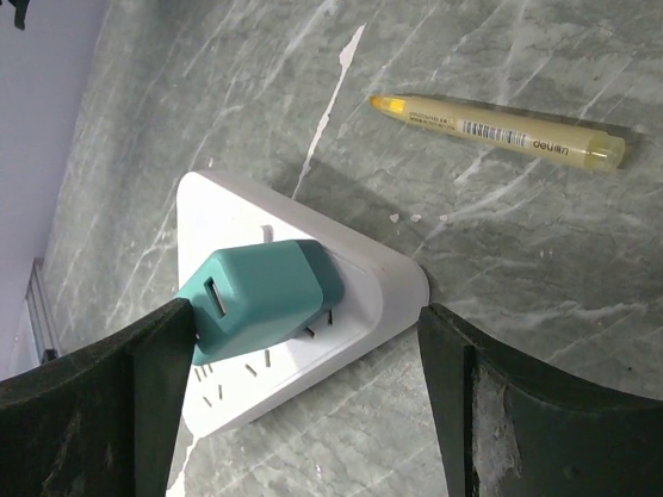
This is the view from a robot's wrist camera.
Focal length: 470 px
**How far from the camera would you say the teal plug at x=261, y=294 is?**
13.7 cm

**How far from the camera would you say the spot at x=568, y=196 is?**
14.6 cm

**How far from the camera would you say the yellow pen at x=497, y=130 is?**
15.4 cm

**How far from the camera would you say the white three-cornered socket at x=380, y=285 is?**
15.4 cm

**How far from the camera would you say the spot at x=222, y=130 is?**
31.6 cm

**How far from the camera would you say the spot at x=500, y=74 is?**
16.8 cm

